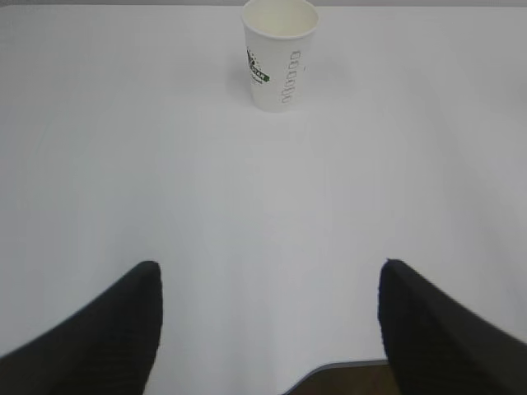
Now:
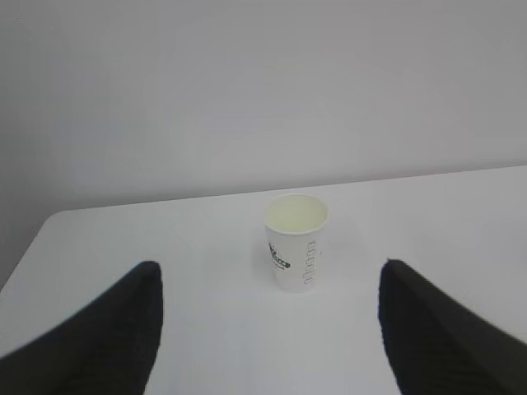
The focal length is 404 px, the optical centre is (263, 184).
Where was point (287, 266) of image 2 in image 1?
[266, 79]
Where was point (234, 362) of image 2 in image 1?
[203, 170]
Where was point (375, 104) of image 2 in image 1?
out of view
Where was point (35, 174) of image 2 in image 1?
out of view
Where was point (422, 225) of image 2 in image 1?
[414, 55]
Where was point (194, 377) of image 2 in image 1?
[161, 180]
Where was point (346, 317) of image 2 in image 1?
[321, 137]
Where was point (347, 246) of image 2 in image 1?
[331, 70]
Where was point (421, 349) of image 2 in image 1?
on the gripper
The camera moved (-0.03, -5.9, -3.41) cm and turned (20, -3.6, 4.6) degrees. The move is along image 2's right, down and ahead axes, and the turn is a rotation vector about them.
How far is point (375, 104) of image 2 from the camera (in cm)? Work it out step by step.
In image 1: out of view, so can't triangulate
Estimated depth ≈ 70.2 cm
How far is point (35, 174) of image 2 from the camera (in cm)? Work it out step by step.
In image 1: out of view, so can't triangulate
Estimated depth ≈ 74.4 cm
